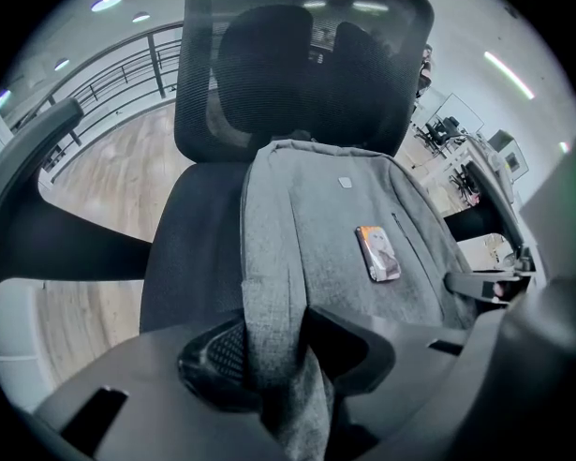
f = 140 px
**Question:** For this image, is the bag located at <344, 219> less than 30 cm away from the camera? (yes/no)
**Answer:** Yes.

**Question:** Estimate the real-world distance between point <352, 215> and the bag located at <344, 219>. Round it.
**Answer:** Approximately 2 cm.

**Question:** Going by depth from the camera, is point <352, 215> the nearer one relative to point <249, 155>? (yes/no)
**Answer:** Yes.

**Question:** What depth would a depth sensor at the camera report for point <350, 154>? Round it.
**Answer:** Approximately 24 cm.

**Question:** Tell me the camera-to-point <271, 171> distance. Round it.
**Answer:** Approximately 15 cm.

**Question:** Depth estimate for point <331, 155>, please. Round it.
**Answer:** Approximately 23 cm.

